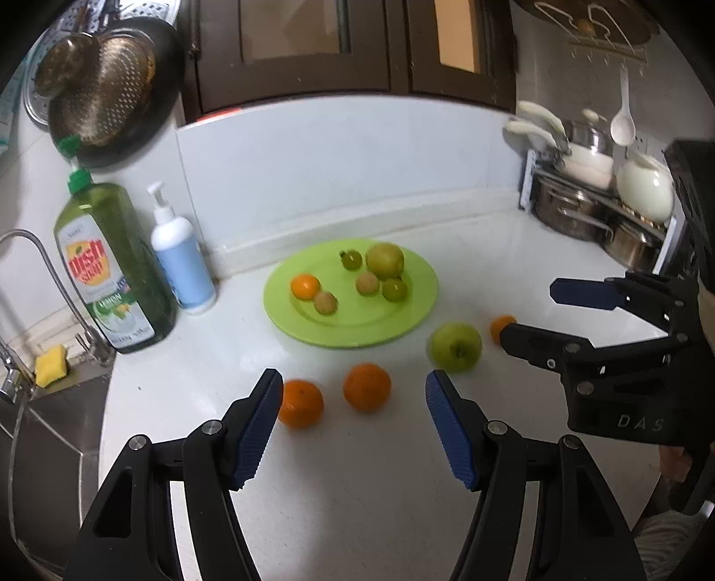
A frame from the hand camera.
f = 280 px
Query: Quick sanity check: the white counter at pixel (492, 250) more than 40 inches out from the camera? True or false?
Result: False.
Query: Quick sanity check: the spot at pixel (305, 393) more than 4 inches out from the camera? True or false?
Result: True.
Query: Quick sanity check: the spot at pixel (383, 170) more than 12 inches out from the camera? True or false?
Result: True.
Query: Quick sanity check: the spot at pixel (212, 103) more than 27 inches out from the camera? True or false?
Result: False.
